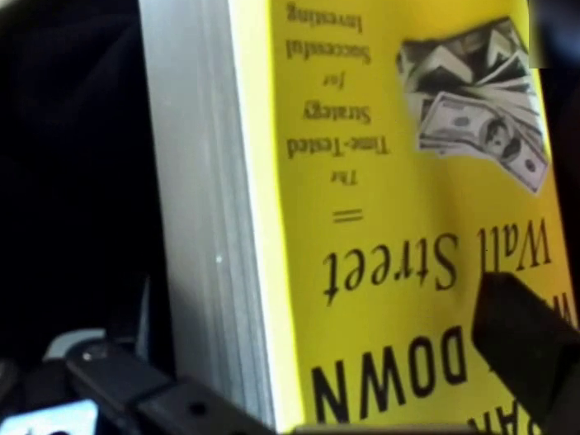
(1) Find a yellow book and give the pixel.
Solution: 370,183
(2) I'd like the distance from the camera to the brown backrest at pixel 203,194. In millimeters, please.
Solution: Brown backrest not visible.
